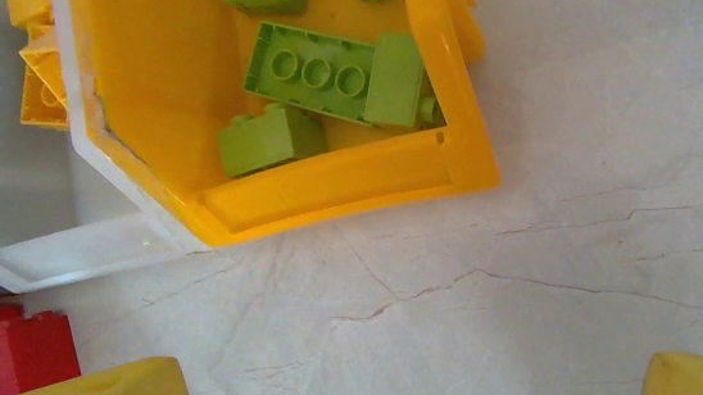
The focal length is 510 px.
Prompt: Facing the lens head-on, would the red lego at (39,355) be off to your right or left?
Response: right

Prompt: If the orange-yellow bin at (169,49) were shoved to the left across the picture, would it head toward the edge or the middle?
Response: the edge

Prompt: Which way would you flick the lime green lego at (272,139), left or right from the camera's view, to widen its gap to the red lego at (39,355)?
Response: right

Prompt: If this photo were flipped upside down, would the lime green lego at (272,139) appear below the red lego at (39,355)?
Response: yes

